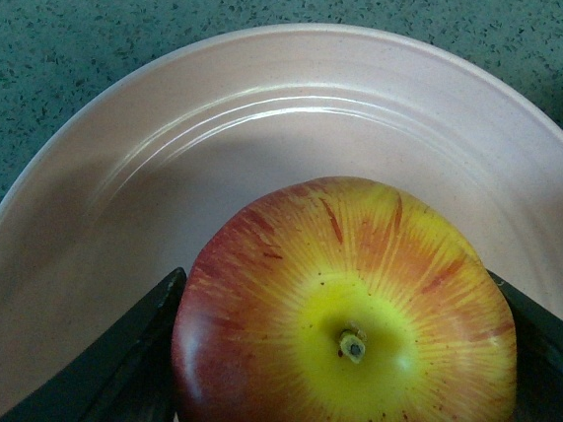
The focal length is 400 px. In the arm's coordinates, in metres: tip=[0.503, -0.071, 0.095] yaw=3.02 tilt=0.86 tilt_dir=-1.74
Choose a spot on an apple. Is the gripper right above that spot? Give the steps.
Apple: pixel (337, 303)
Where the gripper would land: (322, 273)
Offset right in the image ≈ -0.002 m
Offset up in the image ≈ -0.009 m
Image right, in the arm's axes = (cos(yaw), sin(yaw)) = (cos(3.02), sin(3.02)) = (-0.993, 0.121)
Image up, in the arm's axes = (-sin(yaw), cos(yaw)) = (-0.121, -0.993)
Move = offset right * image right + offset up * image up = -0.002 * (-0.993, 0.121) + (-0.009) * (-0.121, -0.993) = (0.003, 0.009) m
Goal = tip + move = (0.503, -0.071) + (0.003, 0.009) = (0.506, -0.062) m
Distance to move = sqrt(0.003^2 + 0.009^2) = 0.009 m
Lined up (within 0.02 m)? 0.009 < 0.02, so yes
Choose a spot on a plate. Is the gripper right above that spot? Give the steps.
Plate: pixel (241, 115)
Where the gripper would land: (322, 273)
Offset right in the image ≈ -0.025 m
Offset up in the image ≈ 0.057 m
Image right, in the arm's axes = (cos(yaw), sin(yaw)) = (cos(3.02), sin(3.02)) = (-0.993, 0.121)
Image up, in the arm's axes = (-sin(yaw), cos(yaw)) = (-0.121, -0.993)
Move = offset right * image right + offset up * image up = -0.025 * (-0.993, 0.121) + 0.057 * (-0.121, -0.993) = (0.018, -0.060) m
Goal = tip + move = (0.503, -0.071) + (0.018, -0.060) = (0.521, -0.131) m
Distance to move = sqrt(0.018^2 + (-0.060)^2) = 0.063 m
Lined up (within 0.02 m)? 0.063 >= 0.02, so no
